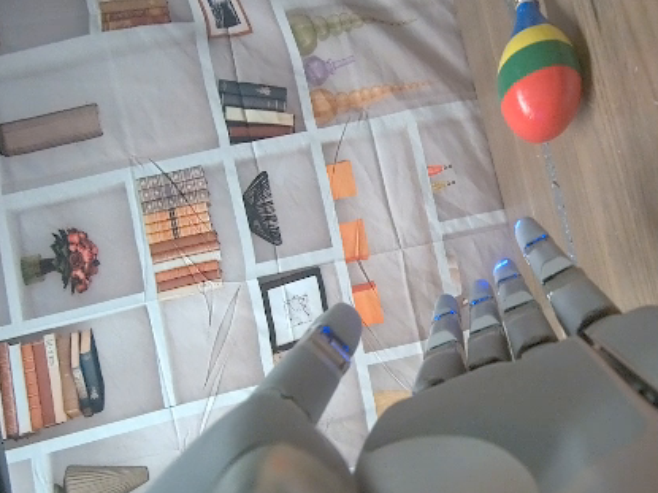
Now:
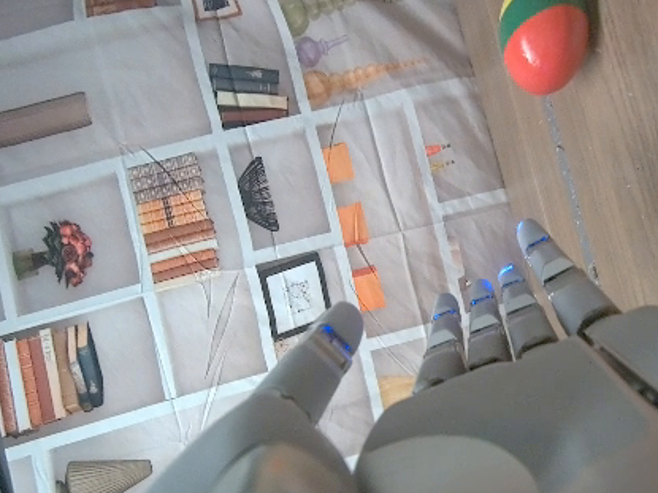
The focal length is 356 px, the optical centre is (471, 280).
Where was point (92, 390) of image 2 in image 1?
[93, 396]
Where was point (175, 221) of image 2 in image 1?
[180, 232]
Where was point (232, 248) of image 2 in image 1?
[235, 260]
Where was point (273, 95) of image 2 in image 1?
[280, 112]
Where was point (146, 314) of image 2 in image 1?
[149, 322]
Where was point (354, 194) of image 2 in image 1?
[356, 211]
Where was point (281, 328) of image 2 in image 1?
[280, 341]
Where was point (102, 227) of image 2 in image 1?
[108, 236]
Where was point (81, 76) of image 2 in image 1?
[94, 89]
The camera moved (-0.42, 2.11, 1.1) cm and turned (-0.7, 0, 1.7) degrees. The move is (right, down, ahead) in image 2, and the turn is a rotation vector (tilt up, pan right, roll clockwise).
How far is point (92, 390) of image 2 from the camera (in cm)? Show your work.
Match in image 1: (93, 396)
Lens distortion: small, but non-square pixels can throw off triangulation
Depth ≈ 52.5 cm
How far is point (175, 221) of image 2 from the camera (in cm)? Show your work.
Match in image 1: (180, 232)
Lens distortion: small
With the camera's turn undone = (180, 232) rotated by (0.7, 0, -1.7) degrees = (178, 236)
Shift in y = 236 − 221 = 15 px
Pixels from centre = 236 − 280 = -44 px
Depth = (focal length × move down − pixels from centre × move ahead) ÷ shift = (356 × 2.11 − (-44) × 1.1) ÷ 15 = (751.16 − (-48.4)) ÷ 15 = 799.56 ÷ 15 = 53.3 cm
